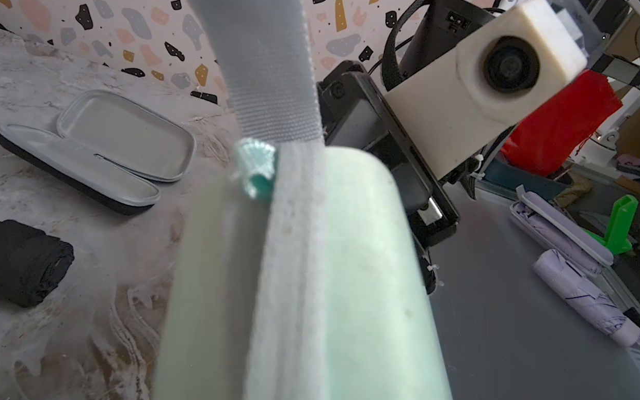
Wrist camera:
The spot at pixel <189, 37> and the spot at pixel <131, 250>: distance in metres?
0.425

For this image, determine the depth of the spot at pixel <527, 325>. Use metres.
0.511

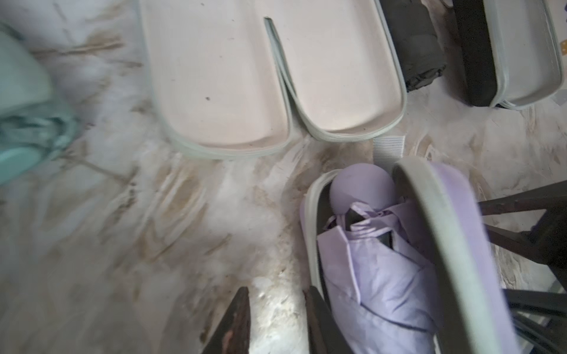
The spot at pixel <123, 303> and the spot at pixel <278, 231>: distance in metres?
0.091

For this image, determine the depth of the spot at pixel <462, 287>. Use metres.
0.073

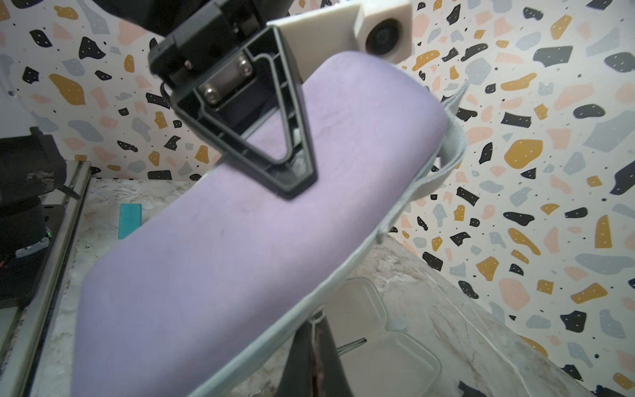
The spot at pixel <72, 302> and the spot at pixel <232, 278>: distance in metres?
0.335

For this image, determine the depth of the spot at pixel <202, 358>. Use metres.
0.074

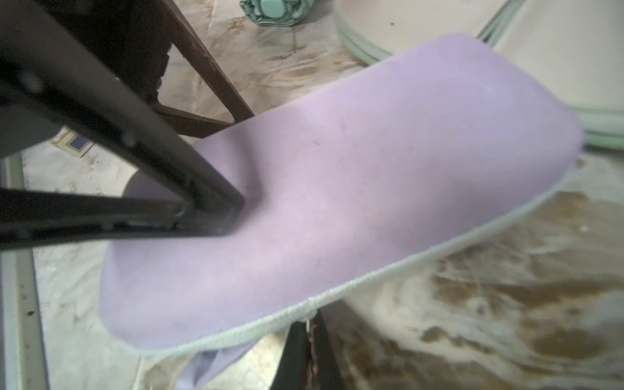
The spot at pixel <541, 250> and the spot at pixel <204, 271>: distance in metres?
0.132

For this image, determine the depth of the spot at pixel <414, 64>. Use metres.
0.101

